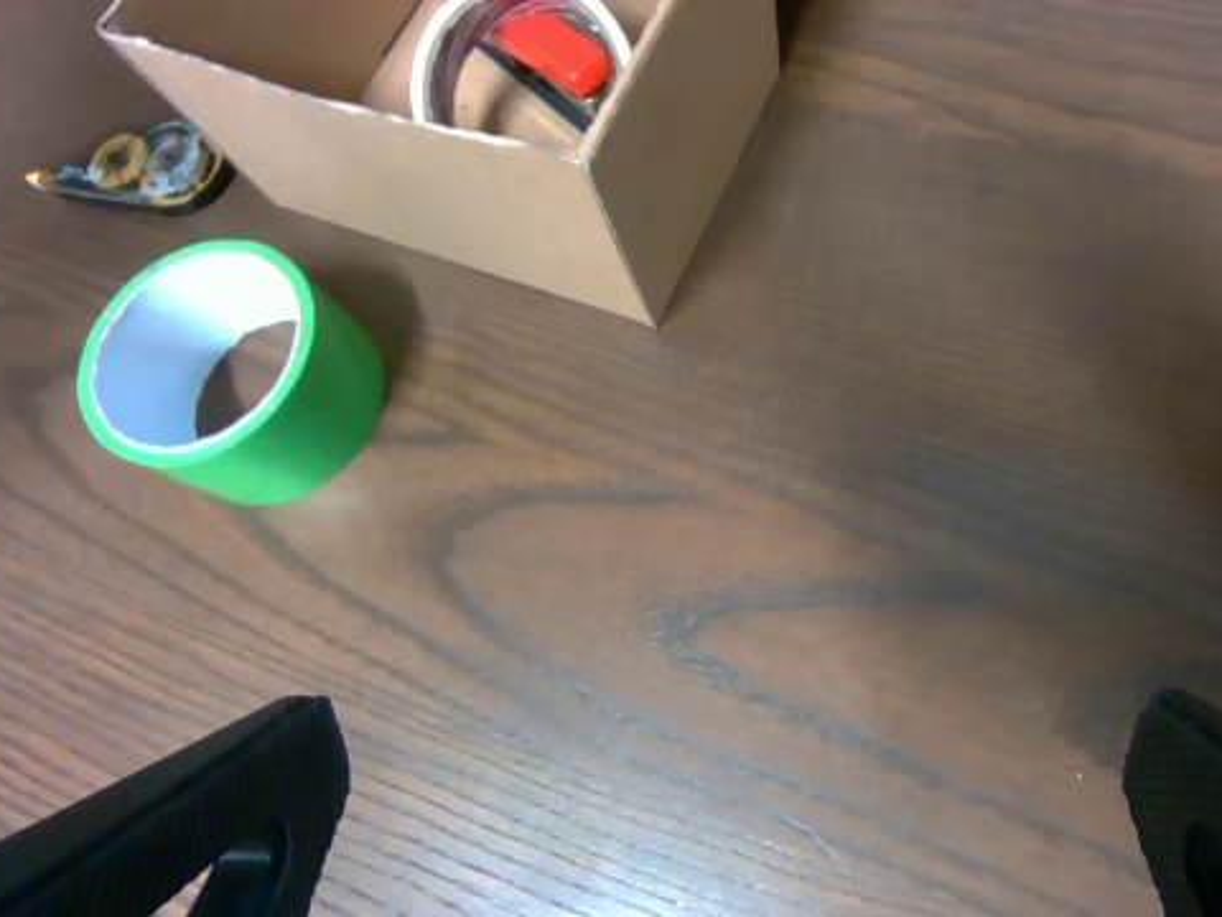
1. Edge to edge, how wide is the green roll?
0.098 m
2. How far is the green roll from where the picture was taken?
0.316 m
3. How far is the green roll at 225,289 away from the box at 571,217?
0.155 m
